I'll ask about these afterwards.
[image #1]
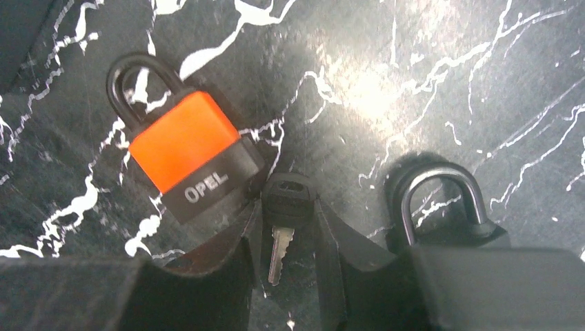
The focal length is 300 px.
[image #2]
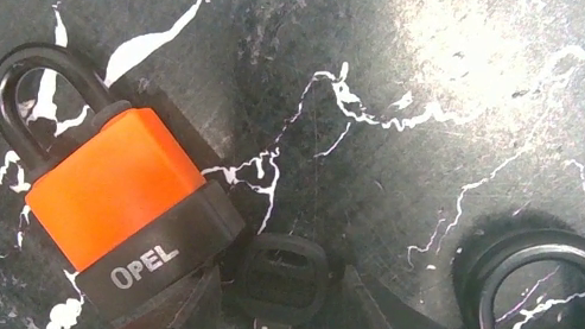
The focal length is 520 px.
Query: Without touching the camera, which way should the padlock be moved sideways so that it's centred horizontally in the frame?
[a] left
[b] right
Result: [b]
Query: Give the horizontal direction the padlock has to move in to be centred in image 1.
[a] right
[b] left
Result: [a]
